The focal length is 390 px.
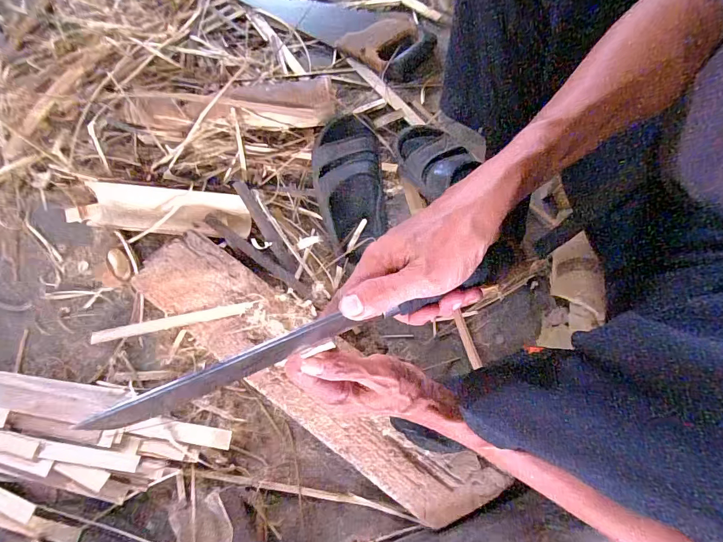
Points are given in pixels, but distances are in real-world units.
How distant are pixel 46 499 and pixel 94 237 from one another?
0.360 metres

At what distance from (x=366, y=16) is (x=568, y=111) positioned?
0.598 meters

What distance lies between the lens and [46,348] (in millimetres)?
555

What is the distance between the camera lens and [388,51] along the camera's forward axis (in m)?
0.678

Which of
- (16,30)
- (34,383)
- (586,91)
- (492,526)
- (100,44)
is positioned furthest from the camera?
(16,30)

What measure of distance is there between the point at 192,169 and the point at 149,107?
99 mm

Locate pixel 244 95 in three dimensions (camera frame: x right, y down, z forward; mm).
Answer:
(-173, -260, 573)

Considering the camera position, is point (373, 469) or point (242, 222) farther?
point (242, 222)

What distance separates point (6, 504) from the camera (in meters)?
0.492

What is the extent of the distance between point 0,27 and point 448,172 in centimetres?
83.1

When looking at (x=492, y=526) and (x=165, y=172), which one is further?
(x=165, y=172)

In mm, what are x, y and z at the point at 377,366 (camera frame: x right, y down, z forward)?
(13, 77, 310)

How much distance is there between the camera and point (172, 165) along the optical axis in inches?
23.07

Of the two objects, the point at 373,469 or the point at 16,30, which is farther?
the point at 16,30

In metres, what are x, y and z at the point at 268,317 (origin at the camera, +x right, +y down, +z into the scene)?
(-0.126, 0.063, 0.528)

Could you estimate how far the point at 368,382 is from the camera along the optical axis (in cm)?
30.7

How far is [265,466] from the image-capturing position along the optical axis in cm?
52.2

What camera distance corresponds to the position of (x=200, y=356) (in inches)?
22.08

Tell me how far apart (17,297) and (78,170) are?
212 mm

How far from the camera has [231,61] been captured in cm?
67.2

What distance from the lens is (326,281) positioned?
57.0cm

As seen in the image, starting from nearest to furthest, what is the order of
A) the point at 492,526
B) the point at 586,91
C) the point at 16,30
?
the point at 586,91 < the point at 492,526 < the point at 16,30

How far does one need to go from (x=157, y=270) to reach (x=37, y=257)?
0.216 metres
